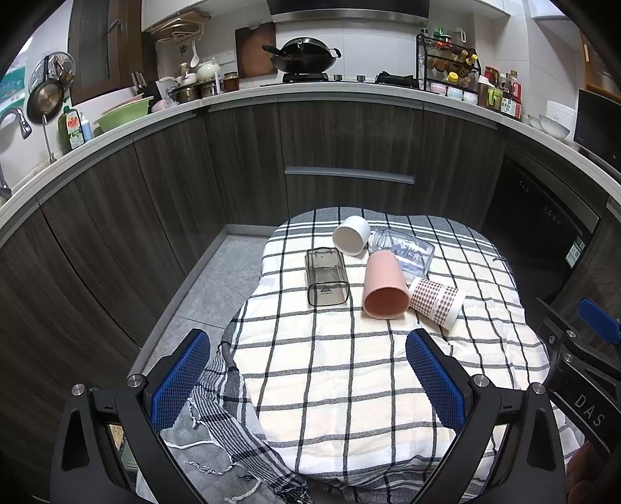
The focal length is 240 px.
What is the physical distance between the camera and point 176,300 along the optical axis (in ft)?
3.179

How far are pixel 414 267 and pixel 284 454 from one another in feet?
1.290

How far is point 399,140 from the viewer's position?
847mm

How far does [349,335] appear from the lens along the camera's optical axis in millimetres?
355

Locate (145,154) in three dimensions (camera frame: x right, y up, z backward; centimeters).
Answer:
(-58.7, 39.3, -64.9)

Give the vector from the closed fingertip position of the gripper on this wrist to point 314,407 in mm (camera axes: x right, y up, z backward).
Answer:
(8, -154, -141)

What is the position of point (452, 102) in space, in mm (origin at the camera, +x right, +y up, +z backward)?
(569, 636, -648)

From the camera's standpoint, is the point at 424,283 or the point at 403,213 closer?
the point at 424,283

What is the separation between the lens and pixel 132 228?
0.667 meters

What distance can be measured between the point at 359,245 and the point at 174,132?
880mm

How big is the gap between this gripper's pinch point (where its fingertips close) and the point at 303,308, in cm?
27.1

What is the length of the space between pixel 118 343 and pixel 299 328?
73.0 centimetres

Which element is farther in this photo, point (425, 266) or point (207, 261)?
point (207, 261)

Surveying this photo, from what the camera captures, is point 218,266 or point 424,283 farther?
point 218,266

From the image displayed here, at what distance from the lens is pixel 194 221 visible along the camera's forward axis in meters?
1.041

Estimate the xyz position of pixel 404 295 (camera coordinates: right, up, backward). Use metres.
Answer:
(0.151, -0.050, -0.349)

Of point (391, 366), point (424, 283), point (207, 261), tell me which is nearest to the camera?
point (391, 366)

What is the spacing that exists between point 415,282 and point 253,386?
29.9 cm

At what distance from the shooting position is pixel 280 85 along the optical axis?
0.762m

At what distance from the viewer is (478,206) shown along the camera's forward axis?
3.023 ft

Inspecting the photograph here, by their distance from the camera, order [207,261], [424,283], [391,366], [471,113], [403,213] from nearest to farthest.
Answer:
[391,366] → [424,283] → [471,113] → [403,213] → [207,261]

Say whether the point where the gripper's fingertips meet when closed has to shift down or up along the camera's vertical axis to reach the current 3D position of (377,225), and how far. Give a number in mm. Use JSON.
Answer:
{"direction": "up", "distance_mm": 131}

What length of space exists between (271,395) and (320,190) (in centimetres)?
96.5

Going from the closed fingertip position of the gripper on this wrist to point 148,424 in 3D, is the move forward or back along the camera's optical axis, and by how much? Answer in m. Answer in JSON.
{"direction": "back", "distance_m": 0.086}

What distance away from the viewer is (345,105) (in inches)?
31.35

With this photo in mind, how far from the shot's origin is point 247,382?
30.0 cm

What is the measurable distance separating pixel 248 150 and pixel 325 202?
450mm
